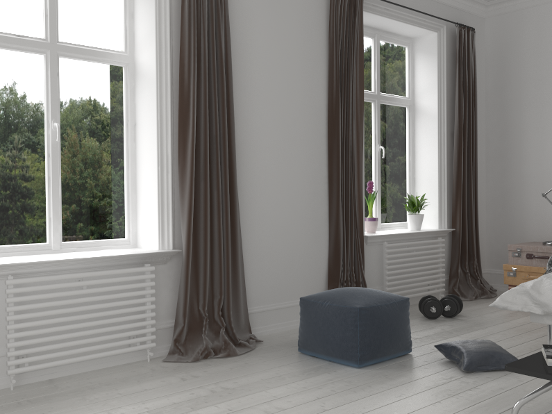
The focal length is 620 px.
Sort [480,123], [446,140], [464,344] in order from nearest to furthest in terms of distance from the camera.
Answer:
[464,344] < [446,140] < [480,123]

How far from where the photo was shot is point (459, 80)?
240 inches

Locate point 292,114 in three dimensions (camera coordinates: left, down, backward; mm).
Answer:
(-128, -706, -4727)

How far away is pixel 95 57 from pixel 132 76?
28 centimetres

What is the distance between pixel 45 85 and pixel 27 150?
0.42 m

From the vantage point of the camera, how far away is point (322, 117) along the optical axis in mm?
4946

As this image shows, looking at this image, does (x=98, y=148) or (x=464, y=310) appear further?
(x=464, y=310)

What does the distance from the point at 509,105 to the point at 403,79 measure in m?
1.17

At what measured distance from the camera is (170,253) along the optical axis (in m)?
3.94

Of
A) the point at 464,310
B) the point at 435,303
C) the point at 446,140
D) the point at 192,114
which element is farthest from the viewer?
the point at 446,140

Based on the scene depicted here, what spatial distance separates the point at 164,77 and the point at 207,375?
189 centimetres

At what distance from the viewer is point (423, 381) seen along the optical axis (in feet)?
11.1

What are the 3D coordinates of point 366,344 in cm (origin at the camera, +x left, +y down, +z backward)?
(-54, 81, -362)

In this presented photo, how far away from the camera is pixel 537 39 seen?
6146 mm

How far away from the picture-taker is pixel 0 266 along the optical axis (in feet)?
10.7

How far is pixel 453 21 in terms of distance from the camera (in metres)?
6.01

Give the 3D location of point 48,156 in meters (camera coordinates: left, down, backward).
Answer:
(1.41, -0.31, -3.83)

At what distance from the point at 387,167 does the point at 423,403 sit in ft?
11.0

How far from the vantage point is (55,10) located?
12.6 ft

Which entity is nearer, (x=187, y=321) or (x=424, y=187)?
(x=187, y=321)

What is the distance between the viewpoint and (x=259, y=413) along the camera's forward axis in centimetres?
289

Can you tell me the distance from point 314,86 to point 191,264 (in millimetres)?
1796

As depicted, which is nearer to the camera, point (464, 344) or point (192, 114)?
point (464, 344)
